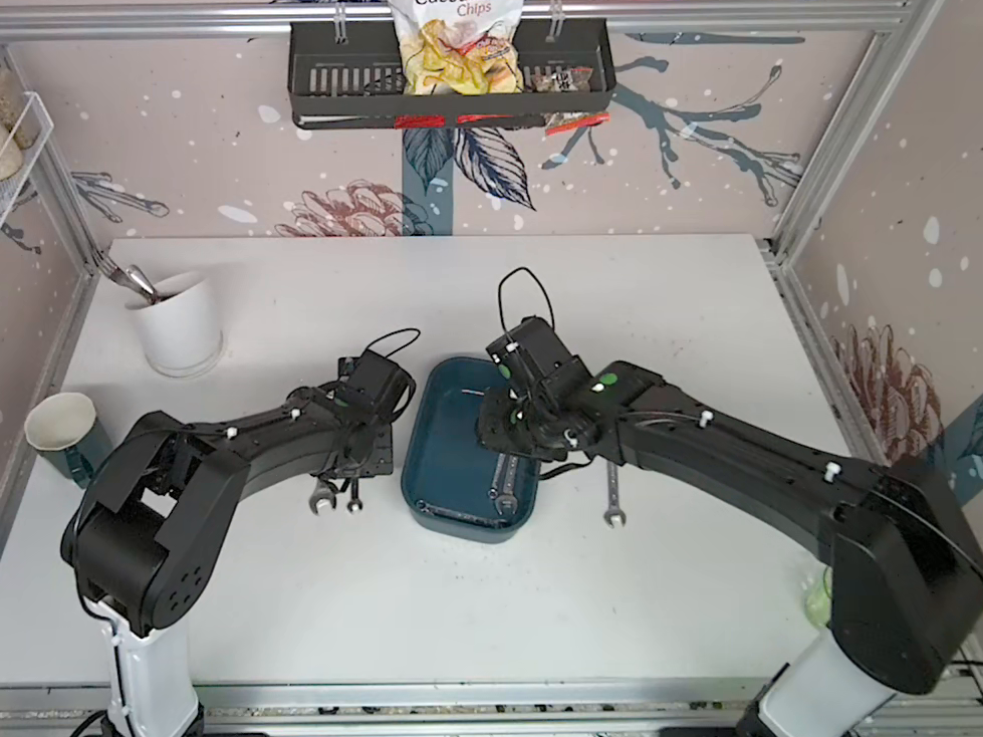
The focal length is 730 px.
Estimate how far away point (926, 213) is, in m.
0.94
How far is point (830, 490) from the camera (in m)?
0.49
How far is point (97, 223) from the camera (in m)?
1.24
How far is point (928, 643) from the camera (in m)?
0.45
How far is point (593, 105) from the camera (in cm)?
93.3
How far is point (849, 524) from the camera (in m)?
0.46
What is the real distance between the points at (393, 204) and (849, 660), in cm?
90.5
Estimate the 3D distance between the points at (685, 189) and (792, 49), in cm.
26.2
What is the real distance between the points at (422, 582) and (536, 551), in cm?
14.6
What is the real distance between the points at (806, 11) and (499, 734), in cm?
97.0
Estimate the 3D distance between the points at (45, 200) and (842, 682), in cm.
117.1
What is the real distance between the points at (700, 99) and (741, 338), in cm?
36.7
